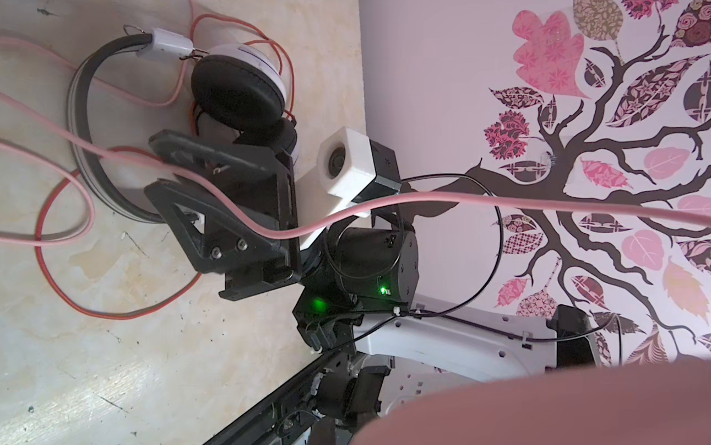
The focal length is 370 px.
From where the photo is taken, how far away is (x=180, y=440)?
1.280 feet

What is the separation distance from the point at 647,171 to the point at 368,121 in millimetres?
532

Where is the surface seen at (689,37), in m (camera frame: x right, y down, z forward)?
(0.515, -0.266, 0.594)

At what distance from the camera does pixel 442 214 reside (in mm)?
812

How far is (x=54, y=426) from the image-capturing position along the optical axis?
28.9cm

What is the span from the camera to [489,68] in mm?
735

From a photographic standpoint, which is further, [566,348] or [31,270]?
[566,348]

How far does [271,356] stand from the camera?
0.518 m

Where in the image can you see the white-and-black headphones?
(231, 81)

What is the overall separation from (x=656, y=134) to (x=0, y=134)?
2.748 feet

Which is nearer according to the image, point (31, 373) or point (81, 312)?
point (31, 373)

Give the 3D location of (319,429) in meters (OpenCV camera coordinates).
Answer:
(-0.009, 0.047, 0.088)

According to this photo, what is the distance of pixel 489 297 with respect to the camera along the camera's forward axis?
0.777m

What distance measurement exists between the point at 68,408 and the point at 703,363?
401mm

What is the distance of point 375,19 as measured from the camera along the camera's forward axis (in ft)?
2.732

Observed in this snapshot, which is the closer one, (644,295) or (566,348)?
(566,348)

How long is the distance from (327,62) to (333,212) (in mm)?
491

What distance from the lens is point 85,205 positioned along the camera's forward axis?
31.4 cm
